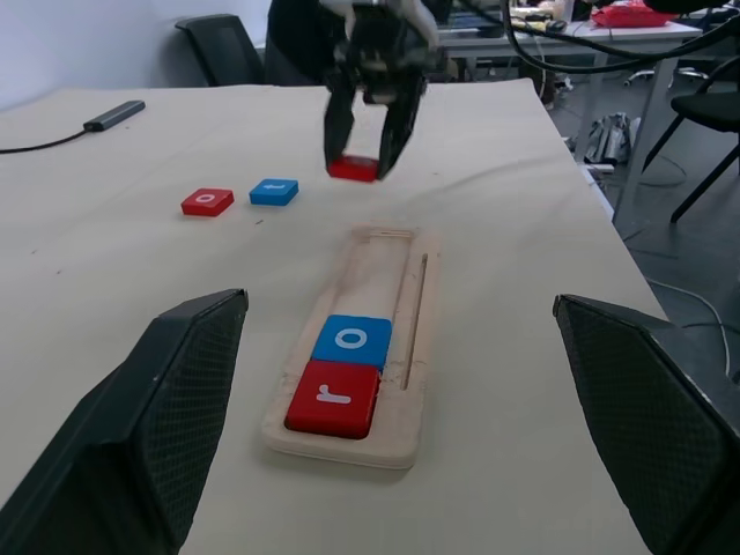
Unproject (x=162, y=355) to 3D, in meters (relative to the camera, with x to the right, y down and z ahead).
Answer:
(-0.030, 0.011, 0.066)

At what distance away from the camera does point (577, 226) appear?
310 mm

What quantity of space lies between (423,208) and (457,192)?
1.56 inches

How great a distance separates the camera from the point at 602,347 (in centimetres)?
8.4

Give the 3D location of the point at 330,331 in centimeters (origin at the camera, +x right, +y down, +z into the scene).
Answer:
(-1.8, 2.3, 21.0)

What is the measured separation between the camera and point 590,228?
306 millimetres

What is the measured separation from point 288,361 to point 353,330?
0.106ft

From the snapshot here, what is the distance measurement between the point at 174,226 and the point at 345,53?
17.7 centimetres

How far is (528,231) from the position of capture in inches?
12.08

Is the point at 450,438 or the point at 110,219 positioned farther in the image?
the point at 110,219

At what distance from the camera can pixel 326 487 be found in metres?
0.166

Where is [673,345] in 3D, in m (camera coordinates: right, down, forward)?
(0.046, 0.010, 0.070)

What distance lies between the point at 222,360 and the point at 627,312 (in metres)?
0.076

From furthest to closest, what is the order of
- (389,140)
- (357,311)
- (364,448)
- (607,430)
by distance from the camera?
(389,140) > (357,311) > (364,448) > (607,430)

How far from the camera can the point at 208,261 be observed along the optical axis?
0.960ft

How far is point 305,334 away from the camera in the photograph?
0.219m

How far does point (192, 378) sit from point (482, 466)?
0.131 meters

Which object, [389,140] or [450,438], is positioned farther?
[389,140]

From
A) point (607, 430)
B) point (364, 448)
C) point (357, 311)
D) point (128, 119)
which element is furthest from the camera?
point (128, 119)

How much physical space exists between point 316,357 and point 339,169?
16.7 cm

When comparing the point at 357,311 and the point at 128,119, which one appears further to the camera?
the point at 128,119

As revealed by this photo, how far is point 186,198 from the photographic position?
0.355 metres

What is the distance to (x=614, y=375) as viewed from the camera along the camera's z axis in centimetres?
8.0
